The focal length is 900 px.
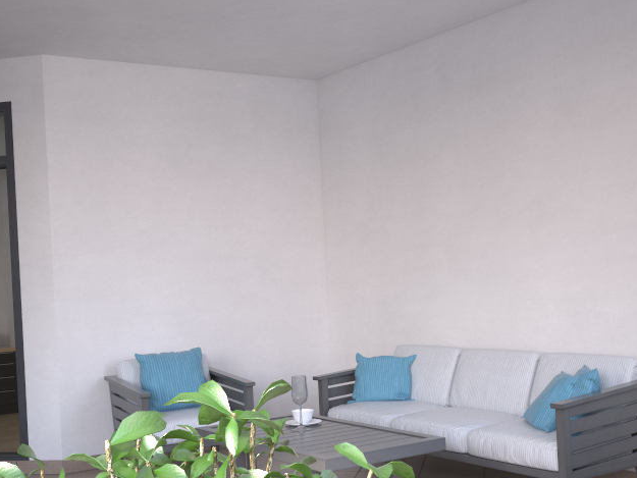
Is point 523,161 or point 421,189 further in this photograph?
point 421,189

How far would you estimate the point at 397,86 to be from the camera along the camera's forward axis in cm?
668

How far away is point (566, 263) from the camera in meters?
5.42

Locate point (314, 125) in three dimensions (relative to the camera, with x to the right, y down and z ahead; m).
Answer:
(-0.04, -0.93, 7.50)

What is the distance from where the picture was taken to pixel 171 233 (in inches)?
264

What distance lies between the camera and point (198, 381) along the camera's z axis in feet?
20.4

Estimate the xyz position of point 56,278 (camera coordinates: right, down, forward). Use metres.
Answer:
(-1.81, 0.27, 6.20)

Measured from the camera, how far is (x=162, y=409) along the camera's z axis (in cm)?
603

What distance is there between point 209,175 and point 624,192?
3142 mm

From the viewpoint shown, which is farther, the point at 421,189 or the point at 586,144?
the point at 421,189

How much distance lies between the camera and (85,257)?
6328 millimetres

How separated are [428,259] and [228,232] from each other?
1588mm

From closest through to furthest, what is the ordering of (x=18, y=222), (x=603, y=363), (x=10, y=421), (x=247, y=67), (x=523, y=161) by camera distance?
(x=603, y=363) < (x=523, y=161) < (x=18, y=222) < (x=247, y=67) < (x=10, y=421)

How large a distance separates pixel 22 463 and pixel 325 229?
9.74 feet

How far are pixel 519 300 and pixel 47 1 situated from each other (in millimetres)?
3339

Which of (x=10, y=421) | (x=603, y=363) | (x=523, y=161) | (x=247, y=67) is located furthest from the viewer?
(x=10, y=421)

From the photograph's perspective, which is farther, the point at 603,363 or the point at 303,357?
the point at 303,357

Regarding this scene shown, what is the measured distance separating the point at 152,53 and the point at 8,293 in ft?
17.2

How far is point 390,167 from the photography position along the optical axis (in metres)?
6.77

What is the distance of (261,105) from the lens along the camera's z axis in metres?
7.23

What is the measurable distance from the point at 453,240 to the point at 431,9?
1.53 meters

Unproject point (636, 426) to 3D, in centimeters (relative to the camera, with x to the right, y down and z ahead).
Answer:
(166, 98, 472)

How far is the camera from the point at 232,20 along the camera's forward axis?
571 centimetres
